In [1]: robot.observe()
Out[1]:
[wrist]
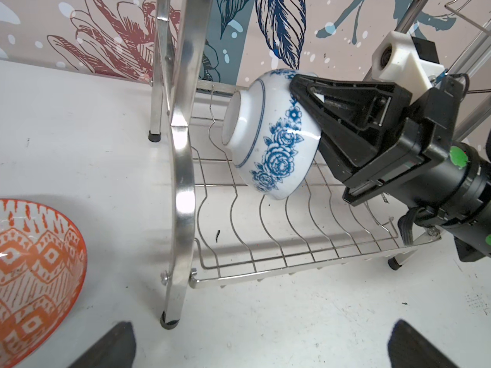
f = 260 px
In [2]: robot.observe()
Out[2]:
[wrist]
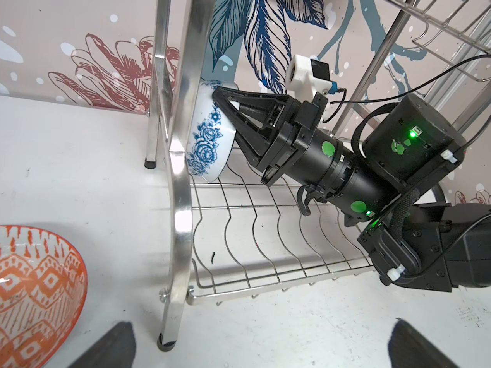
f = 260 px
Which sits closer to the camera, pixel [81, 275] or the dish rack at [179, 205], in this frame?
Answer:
the dish rack at [179, 205]
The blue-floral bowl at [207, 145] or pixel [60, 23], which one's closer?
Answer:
the blue-floral bowl at [207, 145]
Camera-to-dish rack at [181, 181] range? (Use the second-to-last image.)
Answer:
15.3 centimetres
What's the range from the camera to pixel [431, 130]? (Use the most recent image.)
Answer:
20.2 centimetres
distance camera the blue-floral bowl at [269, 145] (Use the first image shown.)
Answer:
20.1 centimetres
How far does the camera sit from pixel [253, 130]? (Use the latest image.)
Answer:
25.6 centimetres
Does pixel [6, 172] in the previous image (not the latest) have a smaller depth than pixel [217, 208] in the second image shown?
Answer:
yes
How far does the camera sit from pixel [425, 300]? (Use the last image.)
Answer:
37.7 centimetres
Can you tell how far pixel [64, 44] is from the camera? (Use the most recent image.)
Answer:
41.7 centimetres
